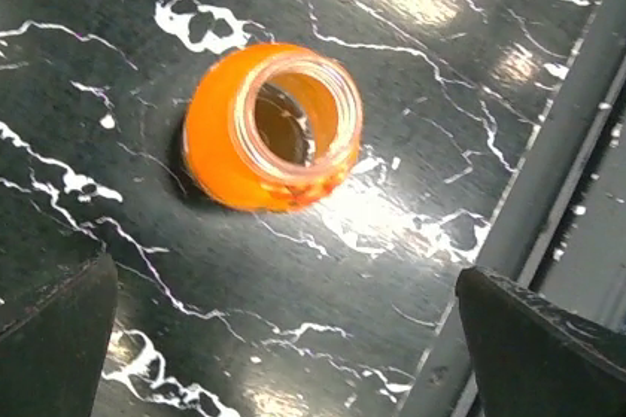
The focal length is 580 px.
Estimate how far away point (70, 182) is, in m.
0.26
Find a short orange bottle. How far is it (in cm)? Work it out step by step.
Pixel: (231, 161)
Edges: (272, 43), (272, 210)
Apparent span = 210 - 43 = 167 px
Physical span ~ 5.6 cm
Distance = focal length * physical span / apparent span = 580 * 5.6 / 167 = 19.4 cm
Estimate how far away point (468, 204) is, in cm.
30.9
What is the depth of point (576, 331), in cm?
10.0
